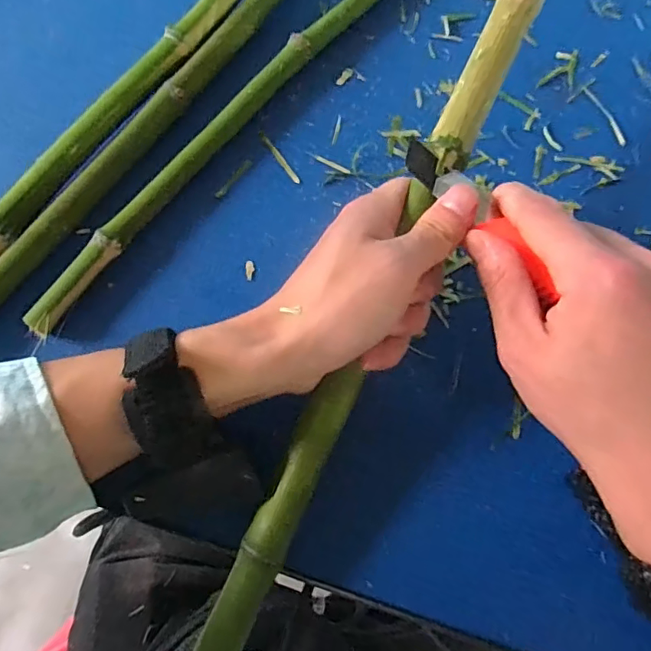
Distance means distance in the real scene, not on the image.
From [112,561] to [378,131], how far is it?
47.2 cm

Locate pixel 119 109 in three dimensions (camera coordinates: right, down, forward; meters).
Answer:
(-0.134, -0.140, 0.316)

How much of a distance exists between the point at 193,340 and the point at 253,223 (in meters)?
0.120

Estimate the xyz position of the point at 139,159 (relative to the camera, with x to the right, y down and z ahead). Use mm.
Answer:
(-122, -108, 321)

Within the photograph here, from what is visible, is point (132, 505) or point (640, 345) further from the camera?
point (132, 505)

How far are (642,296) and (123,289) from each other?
26.7 centimetres

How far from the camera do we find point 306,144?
34.8 centimetres

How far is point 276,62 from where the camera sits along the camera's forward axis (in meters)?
0.337

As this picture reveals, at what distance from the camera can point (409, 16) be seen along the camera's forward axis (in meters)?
0.380

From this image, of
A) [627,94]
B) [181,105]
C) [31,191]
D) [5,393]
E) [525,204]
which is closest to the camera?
[5,393]

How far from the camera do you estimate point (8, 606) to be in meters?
0.991

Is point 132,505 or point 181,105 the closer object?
point 132,505

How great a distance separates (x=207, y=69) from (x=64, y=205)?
132 millimetres

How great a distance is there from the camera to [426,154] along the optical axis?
0.278 metres

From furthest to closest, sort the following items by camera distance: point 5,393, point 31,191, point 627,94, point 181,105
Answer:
point 627,94
point 181,105
point 31,191
point 5,393

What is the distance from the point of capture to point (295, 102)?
1.158ft

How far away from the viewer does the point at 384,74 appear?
14.40 inches

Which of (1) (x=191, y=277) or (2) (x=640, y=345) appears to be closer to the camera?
(2) (x=640, y=345)

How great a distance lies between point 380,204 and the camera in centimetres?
27.1

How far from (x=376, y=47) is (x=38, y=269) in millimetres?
279

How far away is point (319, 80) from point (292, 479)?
0.875ft

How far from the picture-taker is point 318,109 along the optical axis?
1.163ft

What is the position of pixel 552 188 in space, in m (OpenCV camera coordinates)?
(0.149, -0.093, 0.360)
